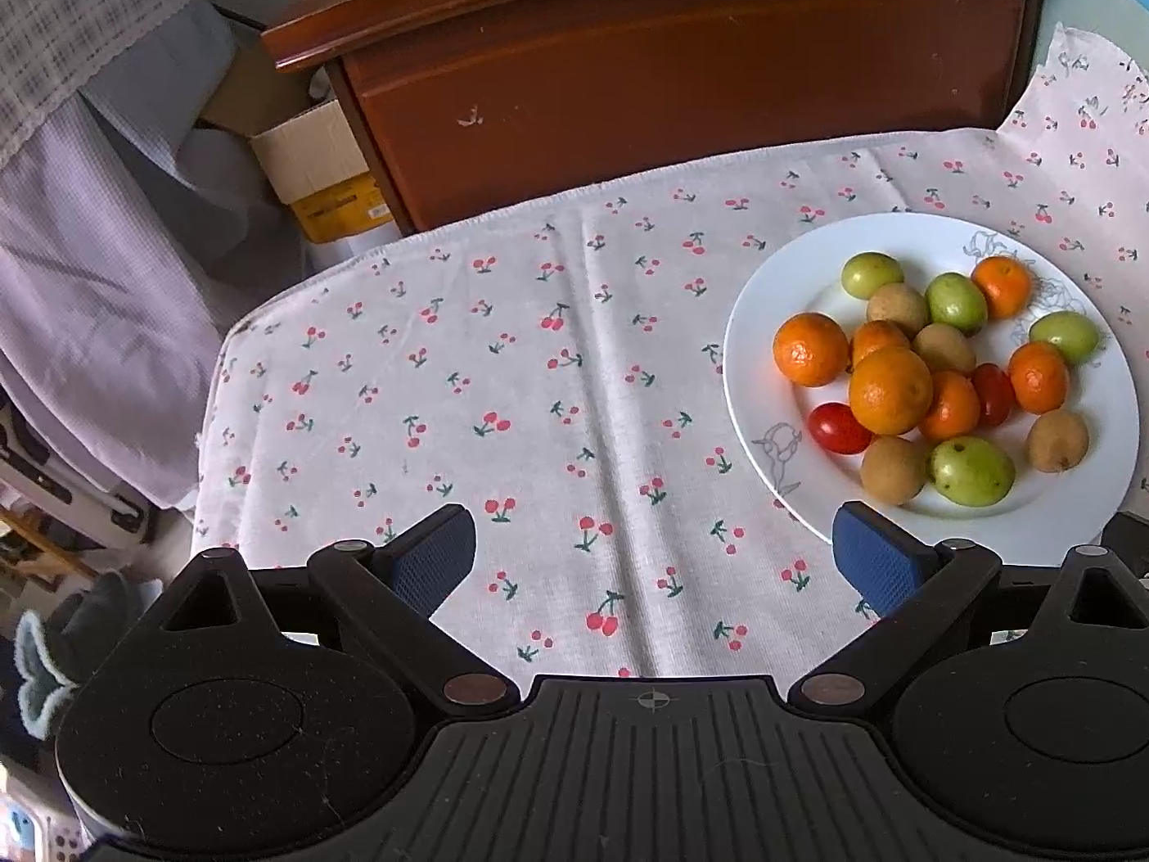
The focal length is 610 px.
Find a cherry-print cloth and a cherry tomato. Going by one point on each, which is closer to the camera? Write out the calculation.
Cherry-print cloth: pixel (524, 364), depth ≈ 30.1 cm
Cherry tomato: pixel (834, 427), depth ≈ 23.8 cm
Compare the depths: 23.8 < 30.1
Answer: cherry tomato
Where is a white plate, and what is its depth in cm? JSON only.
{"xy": [1047, 512], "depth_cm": 21.0}
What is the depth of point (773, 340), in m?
0.259
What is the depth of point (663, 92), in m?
0.335
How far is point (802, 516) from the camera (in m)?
0.221
